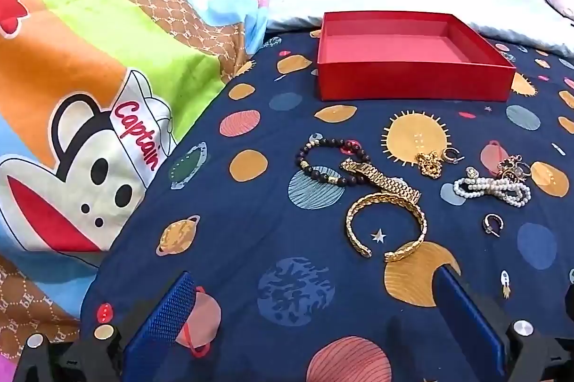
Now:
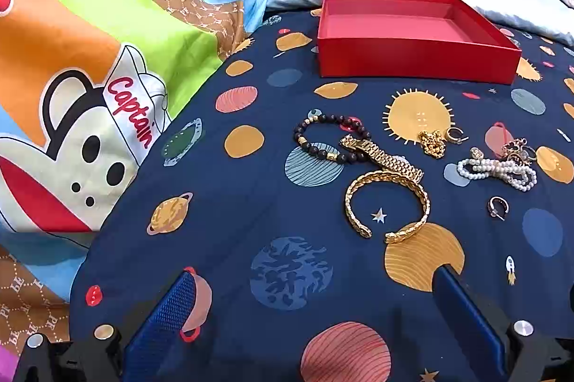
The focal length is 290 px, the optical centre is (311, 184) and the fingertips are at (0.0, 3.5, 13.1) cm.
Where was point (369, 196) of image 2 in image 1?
[369, 217]
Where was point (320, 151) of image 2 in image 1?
[322, 174]
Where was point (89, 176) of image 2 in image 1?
[97, 198]
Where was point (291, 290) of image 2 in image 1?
[296, 307]
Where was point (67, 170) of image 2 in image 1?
[76, 191]
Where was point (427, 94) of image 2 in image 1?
[423, 116]
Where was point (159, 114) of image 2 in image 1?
[165, 137]
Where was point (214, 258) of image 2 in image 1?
[222, 278]
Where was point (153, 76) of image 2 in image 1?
[159, 100]
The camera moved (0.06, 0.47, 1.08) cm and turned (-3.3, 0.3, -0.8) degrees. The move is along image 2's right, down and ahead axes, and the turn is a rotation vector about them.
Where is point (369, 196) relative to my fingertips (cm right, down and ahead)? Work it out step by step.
In image 1: (369, 217)
Lens distortion: small
With the camera's turn undone = (369, 217) rotated by (3.3, -0.3, 0.8) degrees = (367, 201)
Disparity in y = 201 - 196 = 5 px, too small to triangulate
Depth ≈ 20.7 cm
Right of the camera = (x - centre x) * depth / focal length = (369 - 311) * 20.7 / 290 = 4.1 cm
Down from the camera = (y - centre y) * depth / focal length = (196 - 184) * 20.7 / 290 = 0.9 cm
From the fingertips = (right, down, depth) - fingertips = (4.1, 0.9, 20.7) - (0.0, 3.5, 13.1) = (4.1, -2.6, 7.6) cm
Between the fingers? no
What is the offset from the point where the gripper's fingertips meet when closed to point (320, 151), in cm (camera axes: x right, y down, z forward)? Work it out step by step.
In image 1: (322, 174)
Lens distortion: small
With the camera's turn undone = (322, 174) rotated by (3.3, -0.3, 0.8) degrees = (321, 157)
Disparity in y = 157 - 151 = 6 px, too small to triangulate
Depth ≈ 23.0 cm
Right of the camera = (x - centre x) * depth / focal length = (320 - 311) * 23.0 / 290 = 0.7 cm
Down from the camera = (y - centre y) * depth / focal length = (151 - 184) * 23.0 / 290 = -2.6 cm
From the fingertips = (right, down, depth) - fingertips = (0.7, -2.6, 23.0) - (0.0, 3.5, 13.1) = (0.7, -6.1, 9.9) cm
Between the fingers? no
